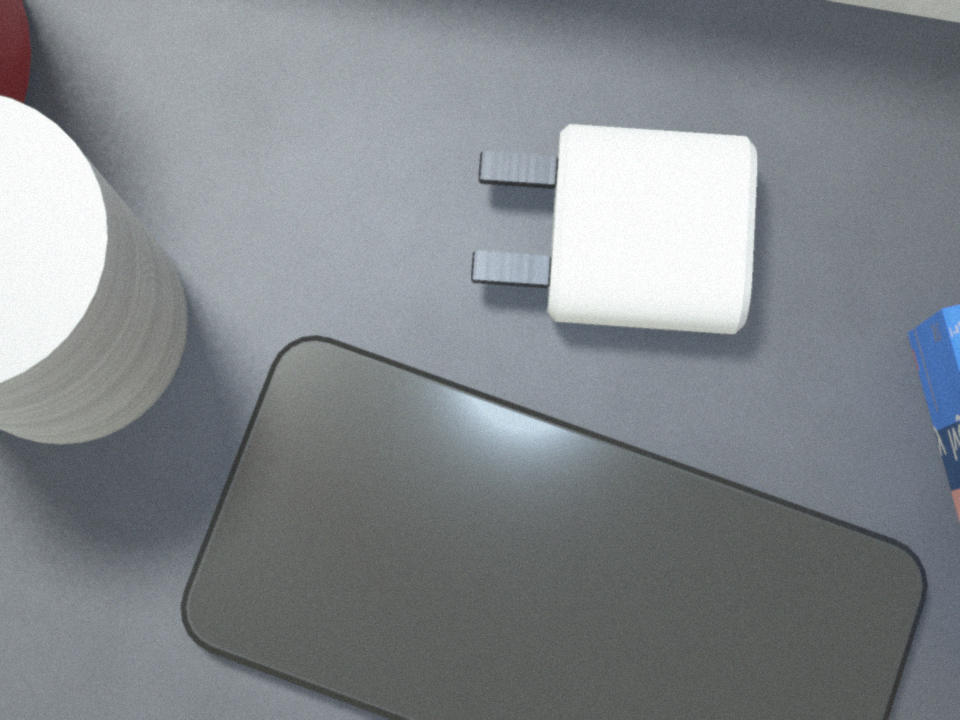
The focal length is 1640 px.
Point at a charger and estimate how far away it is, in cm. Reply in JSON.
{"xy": [637, 228], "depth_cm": 34.1}
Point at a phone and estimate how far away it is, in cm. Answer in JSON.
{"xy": [528, 565], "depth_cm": 34.2}
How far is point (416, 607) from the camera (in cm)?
34.1
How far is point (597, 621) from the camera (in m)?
0.341
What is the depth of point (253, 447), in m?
0.347
